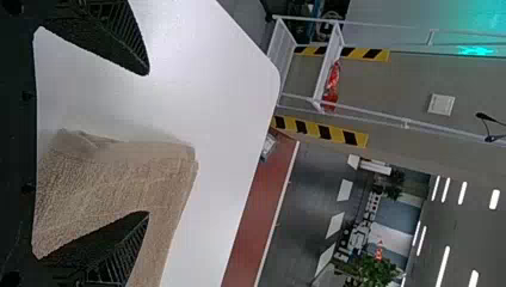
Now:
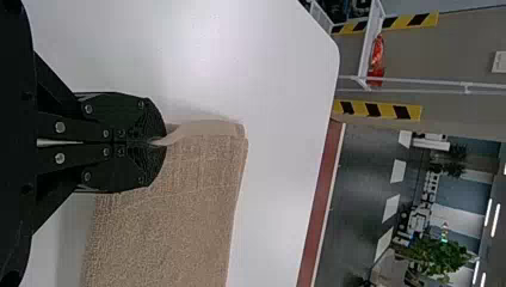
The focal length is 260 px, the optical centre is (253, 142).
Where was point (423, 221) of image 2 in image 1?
[362, 239]
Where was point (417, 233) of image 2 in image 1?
[355, 250]
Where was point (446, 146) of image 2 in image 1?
[388, 171]
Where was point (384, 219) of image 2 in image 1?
[328, 235]
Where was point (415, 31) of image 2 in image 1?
[369, 64]
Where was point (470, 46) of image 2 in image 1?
[413, 85]
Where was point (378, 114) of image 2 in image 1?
[329, 137]
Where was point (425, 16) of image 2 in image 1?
[378, 51]
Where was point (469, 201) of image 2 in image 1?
[403, 222]
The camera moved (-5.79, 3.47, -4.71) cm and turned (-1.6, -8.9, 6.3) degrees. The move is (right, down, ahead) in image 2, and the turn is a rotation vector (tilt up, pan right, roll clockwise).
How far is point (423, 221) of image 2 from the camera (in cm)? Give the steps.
Match in image 1: (362, 239)
Lens distortion: small
Without the rotation = (362, 239) rotated by (1.6, 8.9, -6.3) degrees = (423, 223)
Parallax in y = 223 - 221 = 2 px, too small to triangulate
Depth ≈ 783.7 cm
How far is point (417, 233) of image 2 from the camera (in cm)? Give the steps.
Match in image 1: (355, 250)
Lens distortion: small
Without the rotation = (355, 250) rotated by (1.6, 8.9, -6.3) degrees = (416, 235)
Parallax in y = 235 - 233 = 2 px, too small to triangulate
Depth ≈ 786.9 cm
